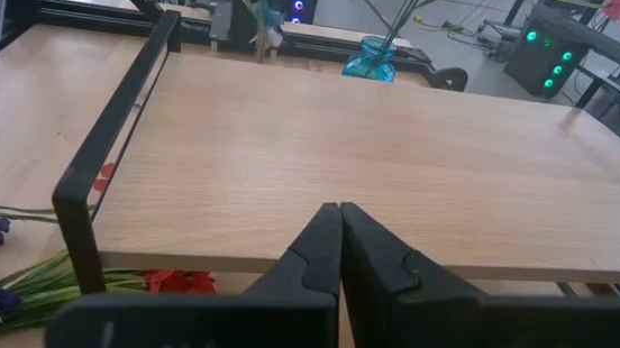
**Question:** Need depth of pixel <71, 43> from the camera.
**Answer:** 557 mm.

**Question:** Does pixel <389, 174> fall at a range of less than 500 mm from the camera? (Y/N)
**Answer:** Y.

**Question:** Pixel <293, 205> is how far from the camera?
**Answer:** 186 mm.

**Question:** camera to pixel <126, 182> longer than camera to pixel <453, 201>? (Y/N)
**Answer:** N.

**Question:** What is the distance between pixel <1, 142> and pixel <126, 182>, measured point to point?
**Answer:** 311 mm.

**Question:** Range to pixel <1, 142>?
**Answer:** 372 mm.

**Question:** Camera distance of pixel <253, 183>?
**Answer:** 192 mm.

